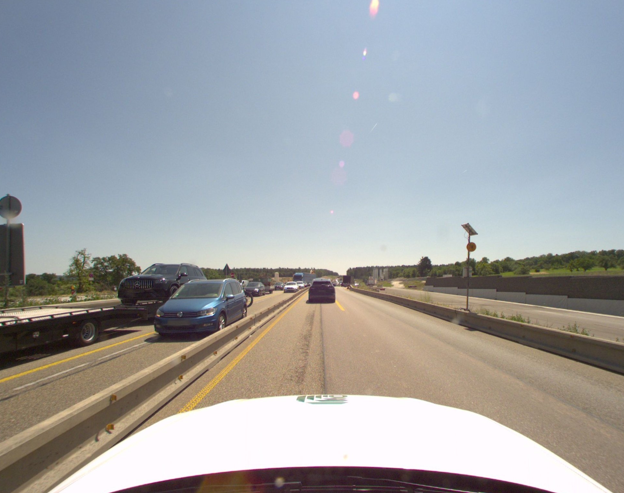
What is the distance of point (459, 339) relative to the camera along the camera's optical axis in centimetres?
787

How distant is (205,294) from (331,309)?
6.68m

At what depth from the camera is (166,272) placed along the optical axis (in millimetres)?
14768

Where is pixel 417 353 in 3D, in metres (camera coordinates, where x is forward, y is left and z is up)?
(6.30, -2.20, -2.19)

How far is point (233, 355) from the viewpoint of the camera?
6265 millimetres

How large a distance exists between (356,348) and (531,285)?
6272 cm

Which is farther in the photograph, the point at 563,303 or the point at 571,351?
the point at 563,303

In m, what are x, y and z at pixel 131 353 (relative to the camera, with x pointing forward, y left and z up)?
(6.73, 3.93, -2.30)

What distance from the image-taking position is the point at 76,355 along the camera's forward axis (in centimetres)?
669

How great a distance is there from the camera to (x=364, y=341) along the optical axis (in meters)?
7.54

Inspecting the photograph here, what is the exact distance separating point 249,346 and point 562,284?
5827 centimetres

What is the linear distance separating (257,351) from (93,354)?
11.9 feet

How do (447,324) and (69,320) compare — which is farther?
(447,324)

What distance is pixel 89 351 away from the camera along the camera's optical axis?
7107 mm

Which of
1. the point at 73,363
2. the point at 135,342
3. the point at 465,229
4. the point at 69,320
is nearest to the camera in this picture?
the point at 73,363

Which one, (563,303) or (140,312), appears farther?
(563,303)

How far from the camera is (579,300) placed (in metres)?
44.4

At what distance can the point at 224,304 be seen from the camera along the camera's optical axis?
946 cm

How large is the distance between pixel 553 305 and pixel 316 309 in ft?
170

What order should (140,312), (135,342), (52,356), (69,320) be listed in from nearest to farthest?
1. (52,356)
2. (135,342)
3. (69,320)
4. (140,312)

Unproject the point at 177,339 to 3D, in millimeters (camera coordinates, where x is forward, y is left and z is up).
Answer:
(8383, 3654, -2488)

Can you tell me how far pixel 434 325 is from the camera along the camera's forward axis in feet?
34.4

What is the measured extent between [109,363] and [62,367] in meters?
0.79
